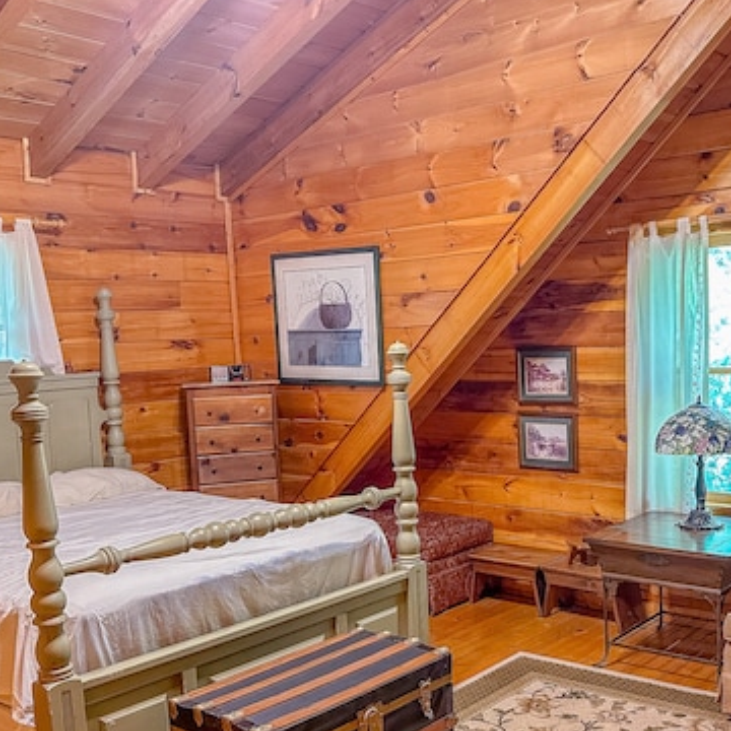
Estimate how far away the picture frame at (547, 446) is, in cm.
479.3
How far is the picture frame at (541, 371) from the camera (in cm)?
475.0
